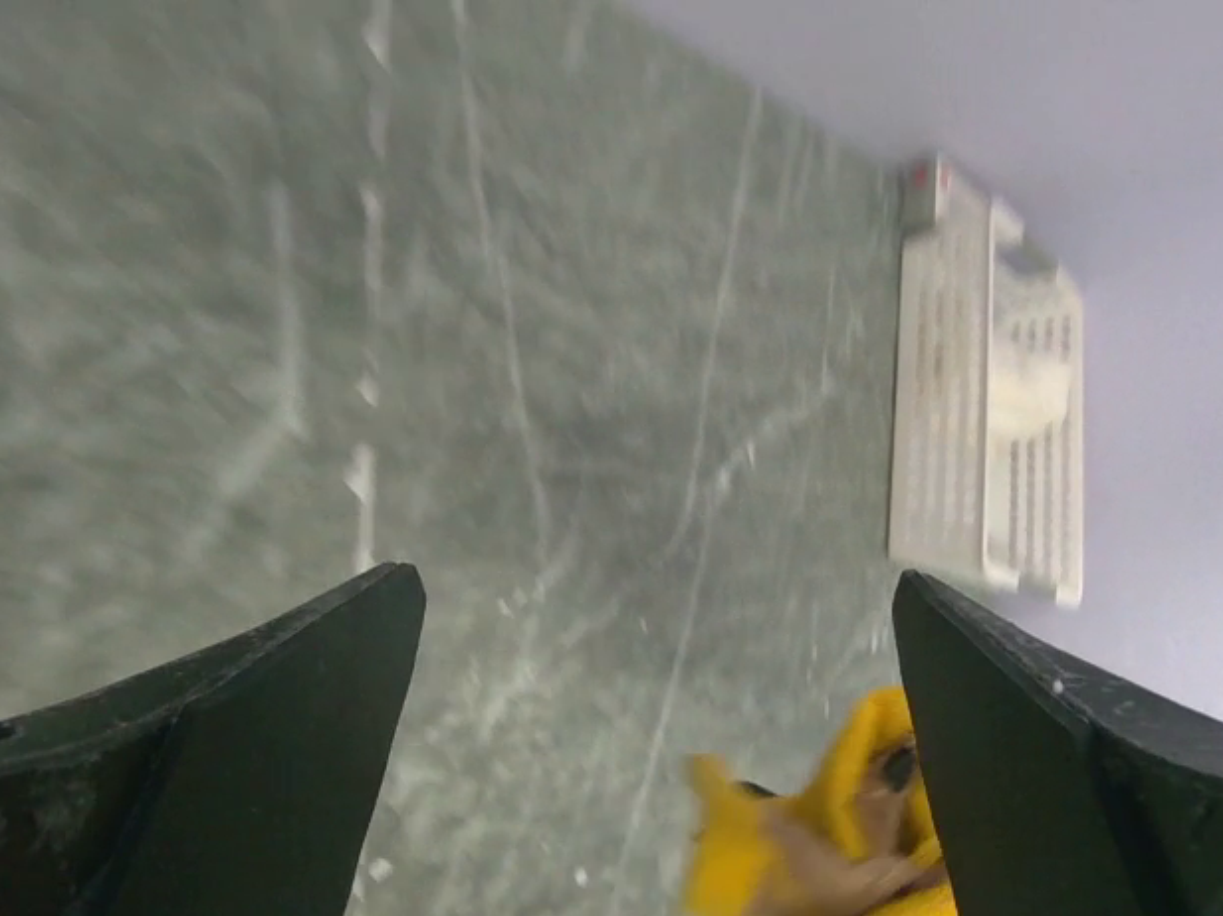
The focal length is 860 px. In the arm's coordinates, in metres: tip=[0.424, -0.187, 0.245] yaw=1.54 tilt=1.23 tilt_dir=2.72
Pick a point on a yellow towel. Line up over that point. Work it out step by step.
Yellow towel: pixel (726, 867)
Spot straight below the gripper: (200, 599)
Error right in the image ≈ 0.055 m
Error up in the image ≈ -0.063 m
Image right, in the arm's axes = (cos(yaw), sin(yaw)) = (cos(1.54), sin(1.54)) = (0.031, 1.000)
Image up, in the arm's axes = (-sin(yaw), cos(yaw)) = (-1.000, 0.031)
Move = error right × image right + error up × image up = 0.055 × (0.031, 1.000) + (-0.063) × (-1.000, 0.031) = (0.065, 0.053) m
Target = tip + move = (0.424, -0.187) + (0.065, 0.053) = (0.489, -0.134) m
Distance to move = √(0.065² + 0.053²) = 0.084 m
Lined up before the move (within 0.02 m)? 0.084 ≥ 0.02, so no
